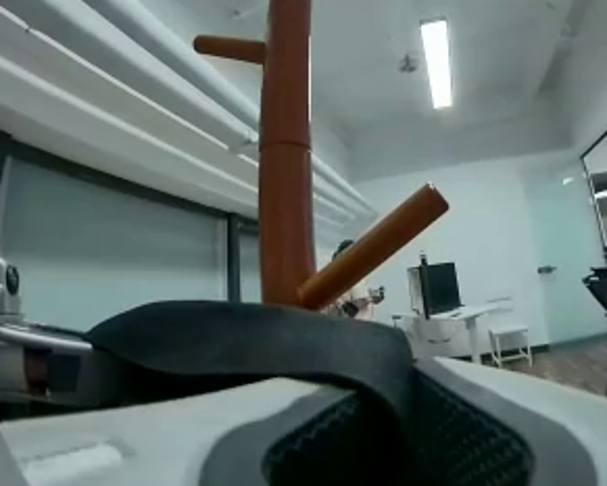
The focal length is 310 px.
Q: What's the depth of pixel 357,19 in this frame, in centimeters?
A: Around 243.2 cm.
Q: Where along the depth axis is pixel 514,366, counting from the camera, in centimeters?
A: Around 297.5 cm.
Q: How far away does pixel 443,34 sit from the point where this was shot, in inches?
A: Around 74.4 in.
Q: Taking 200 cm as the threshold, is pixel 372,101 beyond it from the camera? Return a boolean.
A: True
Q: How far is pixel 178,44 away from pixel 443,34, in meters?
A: Around 1.876 m.
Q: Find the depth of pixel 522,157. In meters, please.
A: Around 3.352 m.
